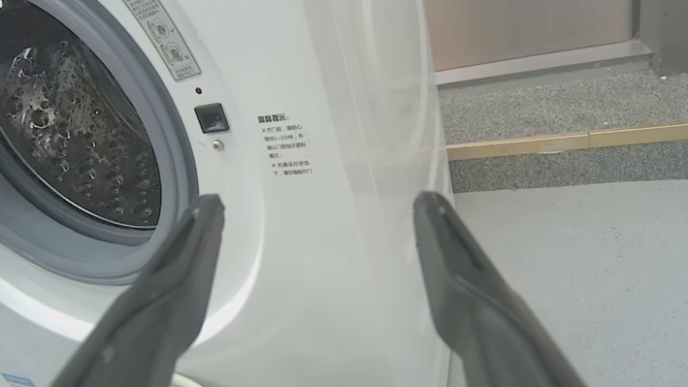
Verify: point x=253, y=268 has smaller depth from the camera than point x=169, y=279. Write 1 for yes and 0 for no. 0
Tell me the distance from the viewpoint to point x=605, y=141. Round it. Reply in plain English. 93 cm from the camera.
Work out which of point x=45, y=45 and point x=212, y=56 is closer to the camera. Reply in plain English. It looks like point x=212, y=56 is nearer.
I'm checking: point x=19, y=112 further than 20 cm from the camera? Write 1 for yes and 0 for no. 1
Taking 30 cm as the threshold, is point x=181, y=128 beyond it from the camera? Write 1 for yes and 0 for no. 1
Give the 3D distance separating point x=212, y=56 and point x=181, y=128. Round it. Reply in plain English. That's roughly 8 cm.
